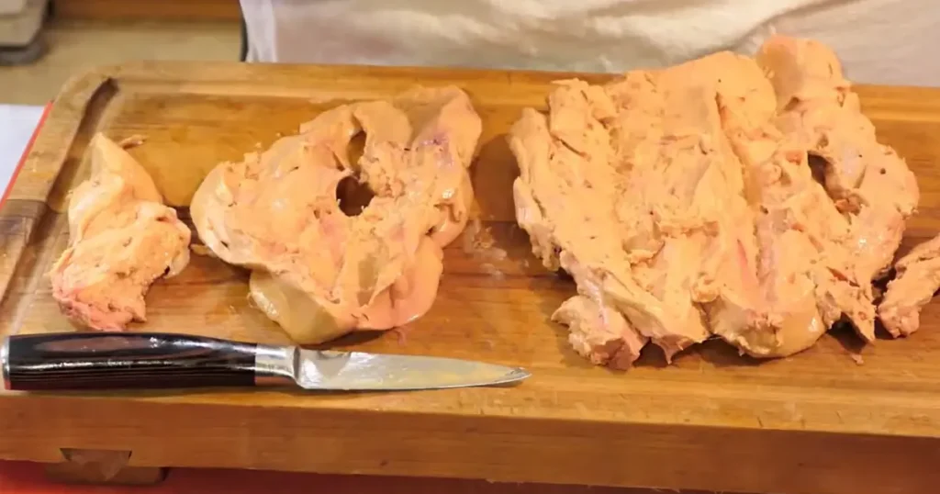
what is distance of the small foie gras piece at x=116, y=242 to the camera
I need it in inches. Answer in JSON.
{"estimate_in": 24.7}

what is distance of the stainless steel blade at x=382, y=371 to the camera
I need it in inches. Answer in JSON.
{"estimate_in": 23.1}

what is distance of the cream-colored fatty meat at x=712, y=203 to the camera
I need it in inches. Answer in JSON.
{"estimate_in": 25.1}

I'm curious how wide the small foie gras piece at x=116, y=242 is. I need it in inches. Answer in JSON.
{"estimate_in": 2.1}

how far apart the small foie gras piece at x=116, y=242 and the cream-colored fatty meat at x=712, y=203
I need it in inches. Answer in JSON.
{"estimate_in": 10.6}

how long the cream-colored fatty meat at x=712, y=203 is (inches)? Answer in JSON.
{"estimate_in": 7.2}

